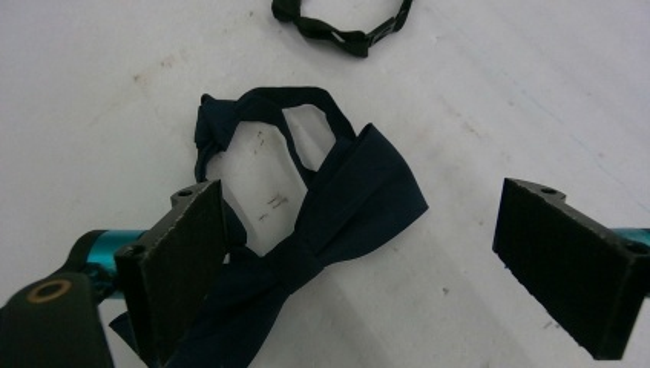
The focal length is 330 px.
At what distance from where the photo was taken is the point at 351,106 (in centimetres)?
16.9

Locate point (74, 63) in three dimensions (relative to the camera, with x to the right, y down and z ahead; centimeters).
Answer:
(-13.1, -6.2, 17.2)

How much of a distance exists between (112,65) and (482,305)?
0.214 m

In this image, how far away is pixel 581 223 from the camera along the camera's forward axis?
7.0cm

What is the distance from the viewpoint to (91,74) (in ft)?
0.560

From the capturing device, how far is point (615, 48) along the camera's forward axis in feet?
0.601

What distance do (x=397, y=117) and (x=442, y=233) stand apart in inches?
2.39

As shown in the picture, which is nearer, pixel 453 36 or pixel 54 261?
pixel 54 261

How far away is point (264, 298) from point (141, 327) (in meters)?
0.061

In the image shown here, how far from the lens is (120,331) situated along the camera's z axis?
115 mm

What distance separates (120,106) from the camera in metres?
0.166

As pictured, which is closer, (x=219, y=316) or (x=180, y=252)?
(x=180, y=252)

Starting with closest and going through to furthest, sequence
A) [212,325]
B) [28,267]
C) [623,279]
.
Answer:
[623,279], [212,325], [28,267]

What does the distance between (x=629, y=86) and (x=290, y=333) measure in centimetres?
21.3

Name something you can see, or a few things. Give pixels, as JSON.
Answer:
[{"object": "navy bow tie", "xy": [338, 215]}]

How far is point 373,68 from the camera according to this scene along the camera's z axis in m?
0.176

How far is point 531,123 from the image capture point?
0.553 ft

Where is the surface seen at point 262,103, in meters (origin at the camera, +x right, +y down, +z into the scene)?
(-0.030, -0.038, 0.158)
